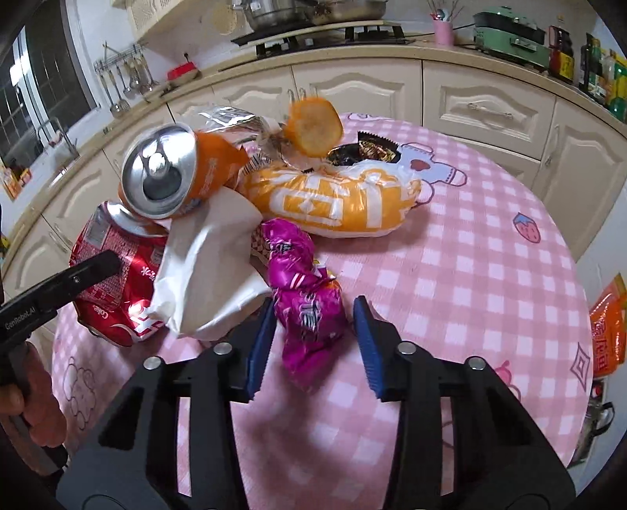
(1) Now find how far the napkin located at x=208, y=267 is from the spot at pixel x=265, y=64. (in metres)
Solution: 0.825 meters
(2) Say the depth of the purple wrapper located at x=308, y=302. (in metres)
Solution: 0.110 meters
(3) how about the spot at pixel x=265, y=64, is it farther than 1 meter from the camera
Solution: no
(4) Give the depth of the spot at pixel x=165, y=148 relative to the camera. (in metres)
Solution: 0.098 meters
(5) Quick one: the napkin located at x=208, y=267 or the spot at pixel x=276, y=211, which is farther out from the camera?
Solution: the spot at pixel x=276, y=211
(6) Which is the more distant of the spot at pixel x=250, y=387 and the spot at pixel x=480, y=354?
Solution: the spot at pixel x=480, y=354
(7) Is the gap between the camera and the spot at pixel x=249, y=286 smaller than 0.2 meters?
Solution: yes
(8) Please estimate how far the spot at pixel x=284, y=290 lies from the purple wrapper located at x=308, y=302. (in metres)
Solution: 0.013 meters
